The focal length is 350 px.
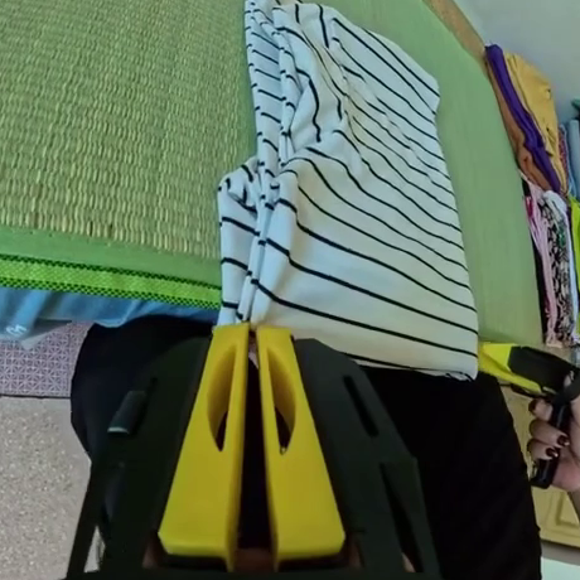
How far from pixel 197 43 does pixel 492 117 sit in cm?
118.3

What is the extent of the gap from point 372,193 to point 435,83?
0.443 meters

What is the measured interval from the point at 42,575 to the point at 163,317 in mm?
1186

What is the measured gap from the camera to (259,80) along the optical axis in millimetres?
370

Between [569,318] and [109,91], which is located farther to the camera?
[569,318]

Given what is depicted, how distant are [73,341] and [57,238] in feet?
2.814

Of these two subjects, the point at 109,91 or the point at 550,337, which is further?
the point at 550,337

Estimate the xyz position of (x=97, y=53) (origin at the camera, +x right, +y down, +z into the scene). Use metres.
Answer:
(-0.174, -0.234, 0.270)

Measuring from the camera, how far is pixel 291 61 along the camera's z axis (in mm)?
392

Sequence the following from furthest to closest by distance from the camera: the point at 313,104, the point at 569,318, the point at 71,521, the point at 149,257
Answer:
the point at 569,318, the point at 71,521, the point at 313,104, the point at 149,257

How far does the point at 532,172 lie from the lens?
125.5 centimetres

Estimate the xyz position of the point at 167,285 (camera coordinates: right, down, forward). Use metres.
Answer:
(-0.099, -0.005, 0.276)

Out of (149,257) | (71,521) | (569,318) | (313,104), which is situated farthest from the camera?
(569,318)

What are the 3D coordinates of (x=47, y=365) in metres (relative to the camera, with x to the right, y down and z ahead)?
(-0.705, 0.201, 0.861)

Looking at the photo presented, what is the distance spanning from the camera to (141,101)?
0.960 ft

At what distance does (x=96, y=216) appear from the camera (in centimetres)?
24.7

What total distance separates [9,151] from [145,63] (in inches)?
6.60

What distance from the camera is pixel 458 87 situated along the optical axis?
0.903 metres

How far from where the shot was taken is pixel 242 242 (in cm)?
31.7

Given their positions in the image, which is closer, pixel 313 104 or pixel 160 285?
pixel 160 285

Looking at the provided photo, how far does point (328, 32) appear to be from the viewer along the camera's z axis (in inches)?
18.30

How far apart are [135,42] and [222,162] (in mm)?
164

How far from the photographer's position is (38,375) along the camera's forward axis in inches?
33.08
